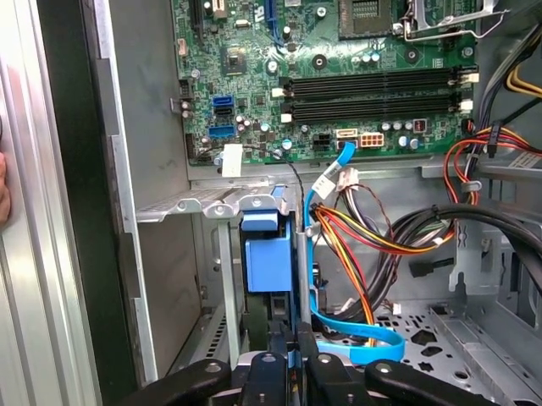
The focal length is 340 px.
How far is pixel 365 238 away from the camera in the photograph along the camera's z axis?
234mm

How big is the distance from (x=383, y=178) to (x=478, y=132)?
80 mm

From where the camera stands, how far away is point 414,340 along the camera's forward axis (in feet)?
0.897

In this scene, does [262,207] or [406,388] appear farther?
[262,207]

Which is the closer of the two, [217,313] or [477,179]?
[477,179]

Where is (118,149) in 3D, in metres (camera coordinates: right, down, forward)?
(-0.067, -0.026, 0.148)

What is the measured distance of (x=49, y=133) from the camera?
12.68 inches

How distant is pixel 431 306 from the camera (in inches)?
12.58

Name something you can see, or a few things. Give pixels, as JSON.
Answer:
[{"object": "blue data cable", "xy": [366, 354]}]

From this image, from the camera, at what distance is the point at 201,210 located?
15.9 centimetres

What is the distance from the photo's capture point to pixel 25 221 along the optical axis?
33.9 centimetres

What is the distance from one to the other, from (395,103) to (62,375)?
0.439 meters

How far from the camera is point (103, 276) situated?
151 mm

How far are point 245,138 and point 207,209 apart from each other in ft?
0.475

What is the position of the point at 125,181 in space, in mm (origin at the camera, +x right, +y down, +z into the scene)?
(-65, -12, 150)

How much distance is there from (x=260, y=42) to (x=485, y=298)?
0.923ft

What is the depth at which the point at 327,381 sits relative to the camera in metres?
0.097

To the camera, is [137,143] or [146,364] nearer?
[146,364]
